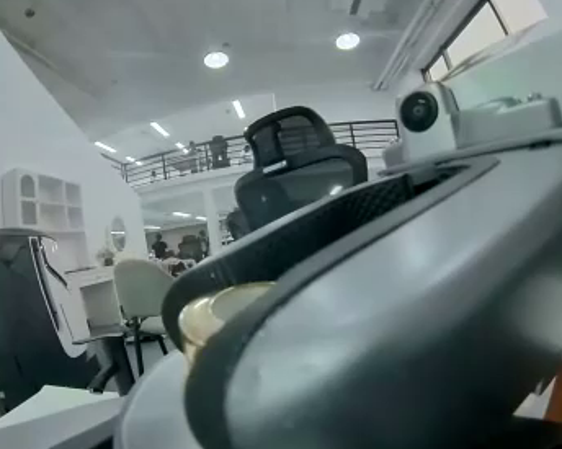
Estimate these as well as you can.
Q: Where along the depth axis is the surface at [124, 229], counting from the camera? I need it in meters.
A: Approximately 3.901 meters
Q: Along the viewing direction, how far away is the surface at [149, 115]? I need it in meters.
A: Approximately 6.362 meters
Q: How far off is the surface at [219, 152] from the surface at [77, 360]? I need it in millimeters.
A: Approximately 6215 millimeters
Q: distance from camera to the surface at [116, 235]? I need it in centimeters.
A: Approximately 356.6 centimeters
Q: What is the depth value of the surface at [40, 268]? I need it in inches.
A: Approximately 39.2 inches
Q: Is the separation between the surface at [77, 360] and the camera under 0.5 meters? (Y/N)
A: N
